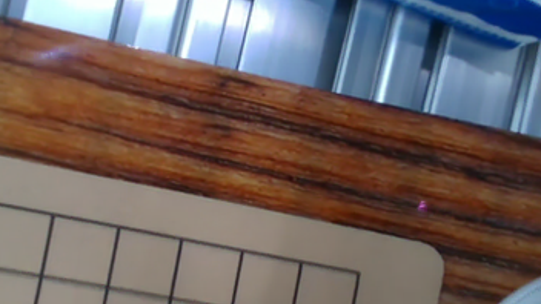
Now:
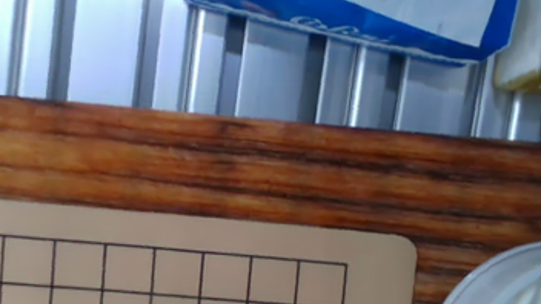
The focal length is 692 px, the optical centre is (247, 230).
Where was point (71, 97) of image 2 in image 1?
[28, 18]
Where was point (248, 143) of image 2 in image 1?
[251, 106]
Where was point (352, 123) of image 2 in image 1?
[380, 100]
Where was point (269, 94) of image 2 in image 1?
[283, 52]
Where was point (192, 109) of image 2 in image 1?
[186, 55]
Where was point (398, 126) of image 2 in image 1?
[433, 110]
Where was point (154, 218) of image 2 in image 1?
[122, 188]
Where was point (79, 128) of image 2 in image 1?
[34, 57]
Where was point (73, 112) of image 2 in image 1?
[29, 36]
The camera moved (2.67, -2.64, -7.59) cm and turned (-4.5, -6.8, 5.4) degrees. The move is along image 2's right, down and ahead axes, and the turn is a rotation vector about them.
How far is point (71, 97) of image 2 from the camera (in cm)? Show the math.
Match in image 1: (28, 18)
Lens distortion: small
With the camera's turn undone = (28, 18) rotated by (4.5, 6.8, -5.4) degrees = (90, -17)
Shift in y = -17 - 97 = -114 px
Pixels from centre = -17 - 230 = -247 px
Depth = (focal length * move down - pixels from centre * move ahead) / shift = (692 * (-2.64) - (-247) * (-7.59)) / (-114) = (-1826.88 - 1874.73) / (-114) = -3701.61 / (-114) = 32.5 cm
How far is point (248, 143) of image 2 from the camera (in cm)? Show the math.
Match in image 1: (251, 106)
Lens distortion: small
With the camera's turn undone = (251, 106) rotated by (4.5, 6.8, -5.4) degrees = (320, 44)
Shift in y = 44 - 143 = -99 px
Pixels from centre = 44 - 230 = -186 px
Depth = (focal length * move down - pixels from centre * move ahead) / shift = (692 * (-2.64) - (-186) * (-7.59)) / (-99) = (-1826.88 - 1411.74) / (-99) = -3238.62 / (-99) = 32.7 cm
